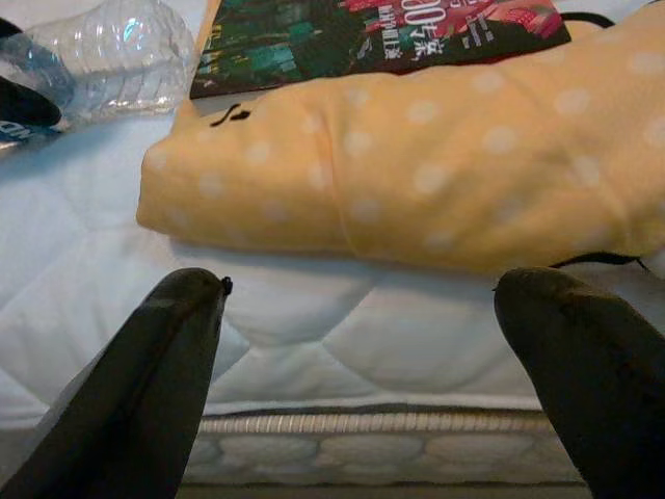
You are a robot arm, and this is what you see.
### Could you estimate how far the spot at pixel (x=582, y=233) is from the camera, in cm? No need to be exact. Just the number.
14

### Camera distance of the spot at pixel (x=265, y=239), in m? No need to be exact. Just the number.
0.19

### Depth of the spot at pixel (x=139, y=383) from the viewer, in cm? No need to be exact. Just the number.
6

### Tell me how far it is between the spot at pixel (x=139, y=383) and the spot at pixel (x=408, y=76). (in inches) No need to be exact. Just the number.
6

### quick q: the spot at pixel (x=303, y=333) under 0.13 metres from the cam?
No

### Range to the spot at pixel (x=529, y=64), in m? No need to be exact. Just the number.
0.15

